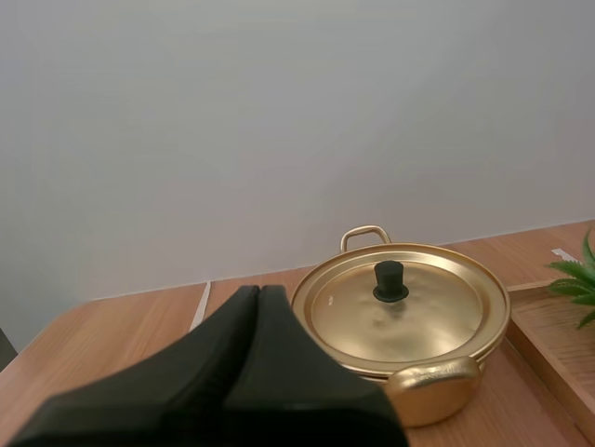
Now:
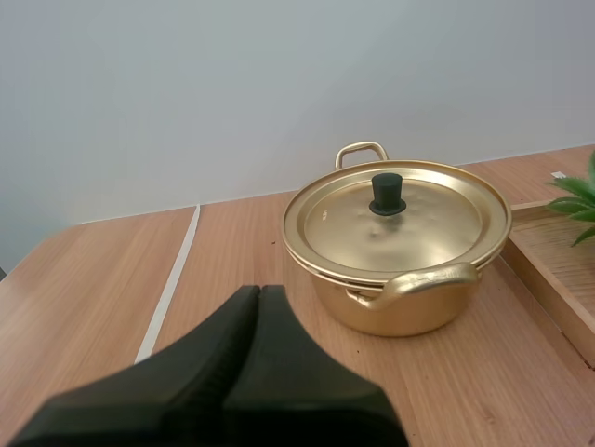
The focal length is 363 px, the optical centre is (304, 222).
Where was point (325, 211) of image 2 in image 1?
[331, 296]
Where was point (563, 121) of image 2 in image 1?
[557, 199]
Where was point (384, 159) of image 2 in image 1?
[387, 242]
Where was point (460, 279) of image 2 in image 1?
[461, 375]
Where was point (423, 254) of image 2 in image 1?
[426, 343]
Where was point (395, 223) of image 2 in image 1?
[398, 309]
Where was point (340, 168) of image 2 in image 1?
[345, 251]
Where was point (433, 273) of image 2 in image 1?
[435, 368]
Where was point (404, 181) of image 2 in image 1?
[407, 265]
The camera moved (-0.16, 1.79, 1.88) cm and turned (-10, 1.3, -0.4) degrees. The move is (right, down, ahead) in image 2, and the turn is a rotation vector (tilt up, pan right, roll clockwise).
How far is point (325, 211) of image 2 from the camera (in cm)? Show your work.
Same point in image 1: (331, 296)
Lens distortion: small
Without the rotation = (331, 296) rotated by (10, -1.3, 0.4) degrees = (322, 232)
Parallax in y = 232 - 211 = 21 px
Pixels from centre = 232 - 222 = 10 px
Depth = (focal length * move down - pixels from centre * move ahead) / parallax = (363 * 1.79 - 10 * 1.88) / 21 = (649.77 - 18.8) / 21 = 630.97 / 21 = 30.0 cm
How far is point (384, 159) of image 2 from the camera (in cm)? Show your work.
Same point in image 1: (387, 242)
Lens distortion: small
Without the rotation = (387, 242) rotated by (10, -1.3, 0.4) degrees = (379, 179)
Parallax in y = 179 - 159 = 20 px
Pixels from centre = 179 - 222 = -43 px
Depth = (focal length * move down - pixels from centre * move ahead) / parallax = (363 * 1.79 - (-43) * 1.88) / 20 = (649.77 - (-80.84)) / 20 = 730.61 / 20 = 36.5 cm
